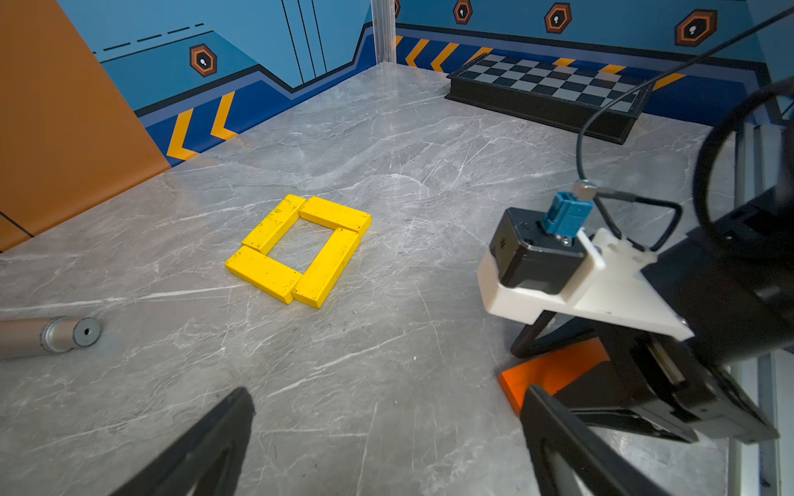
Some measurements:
if the hand moves 0.1 meters straight ahead, does it still fall short of the bright yellow rectangular block at (254, 267) yes
How far do I shift left or right to line up with the bright yellow rectangular block at (254, 267)? Answer in m. No need to be exact. Positive means right. -0.14
Does the grey metal cylinder sit on the left-hand side of the gripper in this picture? yes
How far is the grey metal cylinder from me, looking through this camera? Answer in m. No need to be exact. 0.25
